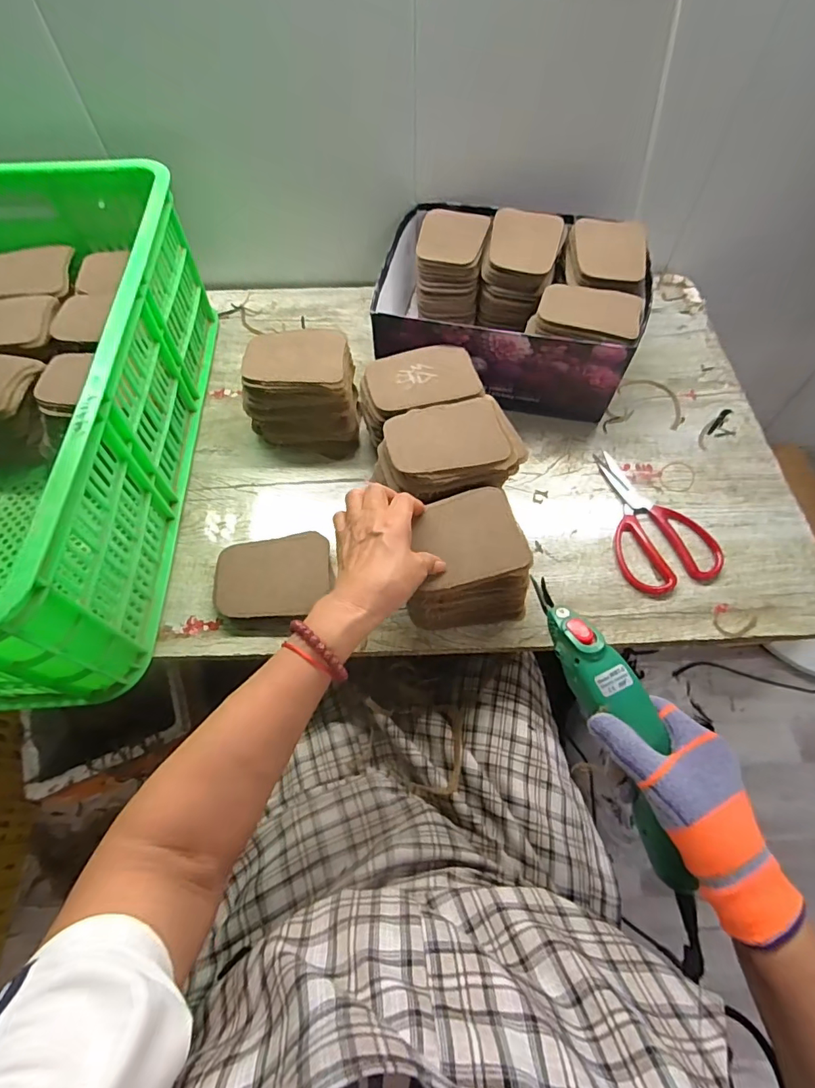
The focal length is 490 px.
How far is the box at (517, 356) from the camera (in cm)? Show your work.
Edge pixels: (382, 266), (636, 353)
Physical span ≈ 36.2 cm
Span in pixels = √((636 - 382)² + (353 - 266)²) = 268 px
Distance from the camera = focal length · physical span / span in pixels = 490 · 36.2 / 268 = 66.2 cm
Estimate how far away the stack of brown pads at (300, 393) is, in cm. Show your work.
Edge pixels: (305, 328), (304, 452)
Physical span ≈ 15.5 cm
Span in pixels = √((305 - 304)² + (452 - 328)²) = 124 px
Distance from the camera = focal length · physical span / span in pixels = 490 · 15.5 / 124 = 61.2 cm
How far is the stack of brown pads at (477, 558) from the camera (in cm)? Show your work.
Edge pixels: (469, 490), (469, 626)
Physical span ≈ 13.9 cm
Span in pixels = 626 - 490 = 136 px
Distance from the camera = focal length · physical span / span in pixels = 490 · 13.9 / 136 = 50.1 cm
